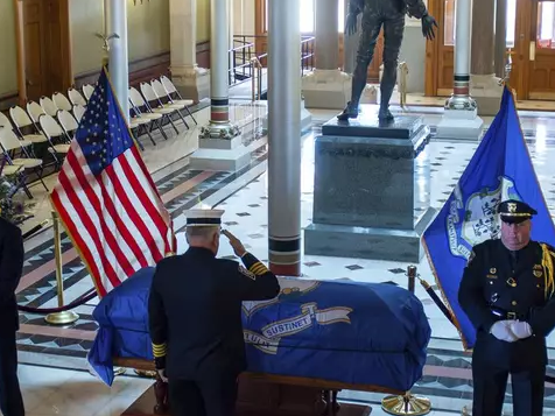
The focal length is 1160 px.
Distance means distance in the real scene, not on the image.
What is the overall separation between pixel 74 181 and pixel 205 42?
55.5ft

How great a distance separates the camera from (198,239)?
18.2 feet

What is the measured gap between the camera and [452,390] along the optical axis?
7.92m

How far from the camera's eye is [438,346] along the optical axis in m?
8.84

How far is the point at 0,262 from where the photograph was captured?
6.52 m

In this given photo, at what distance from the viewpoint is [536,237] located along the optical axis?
22.3 ft

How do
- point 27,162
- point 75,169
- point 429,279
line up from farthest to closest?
1. point 27,162
2. point 429,279
3. point 75,169

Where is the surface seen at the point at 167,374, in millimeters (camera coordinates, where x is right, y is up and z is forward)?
(-546, -826, 5721)

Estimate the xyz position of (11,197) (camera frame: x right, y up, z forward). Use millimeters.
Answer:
(-1924, 76, 8303)

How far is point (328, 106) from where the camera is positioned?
2138cm

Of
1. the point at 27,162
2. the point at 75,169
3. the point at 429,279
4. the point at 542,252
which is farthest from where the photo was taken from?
the point at 27,162

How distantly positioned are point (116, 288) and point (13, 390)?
0.86m

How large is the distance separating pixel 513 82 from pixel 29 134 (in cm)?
1116

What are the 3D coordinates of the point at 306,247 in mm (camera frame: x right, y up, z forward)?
(287, -398, 11640)

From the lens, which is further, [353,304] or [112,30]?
[112,30]

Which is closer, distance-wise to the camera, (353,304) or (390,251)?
(353,304)

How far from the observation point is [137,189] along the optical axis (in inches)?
303

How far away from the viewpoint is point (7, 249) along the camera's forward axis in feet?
21.3

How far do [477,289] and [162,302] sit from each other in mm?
1649

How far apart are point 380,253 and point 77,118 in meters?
6.02

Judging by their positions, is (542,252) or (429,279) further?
(429,279)

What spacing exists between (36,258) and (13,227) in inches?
195

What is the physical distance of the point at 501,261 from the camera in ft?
19.6
